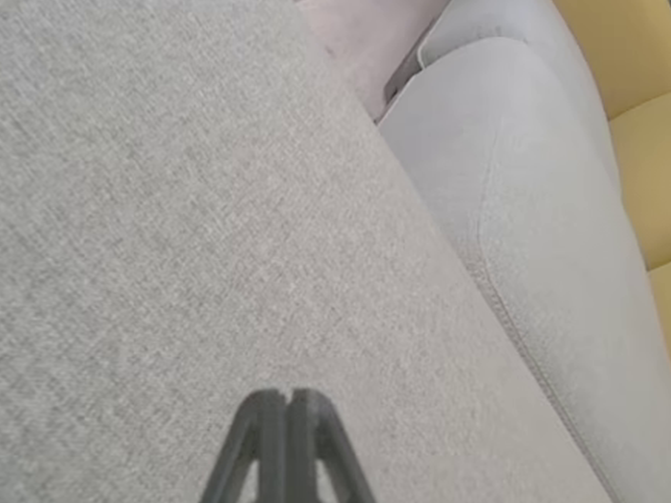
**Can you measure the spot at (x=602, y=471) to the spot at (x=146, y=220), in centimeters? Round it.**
59 centimeters

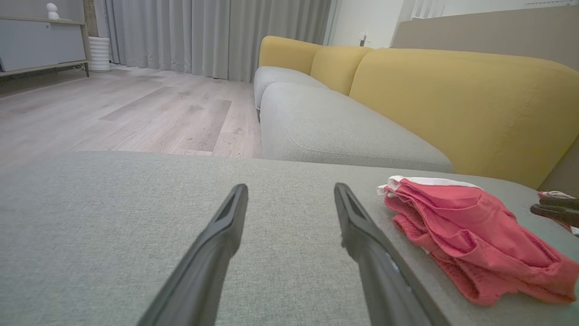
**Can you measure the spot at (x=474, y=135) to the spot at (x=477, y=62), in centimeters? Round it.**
26 centimeters

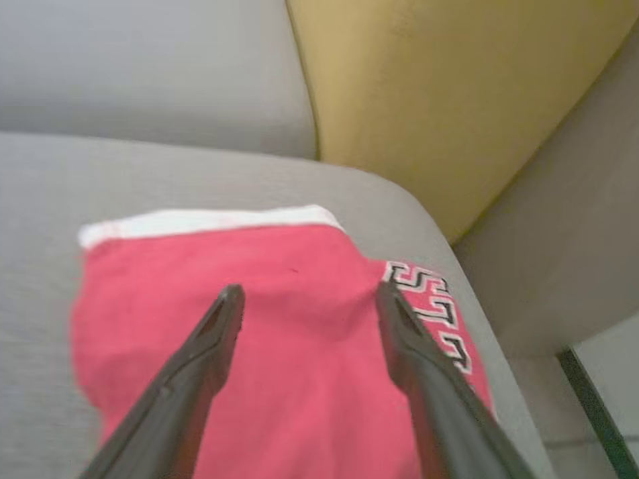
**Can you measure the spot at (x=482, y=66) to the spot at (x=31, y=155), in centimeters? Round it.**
47 centimeters

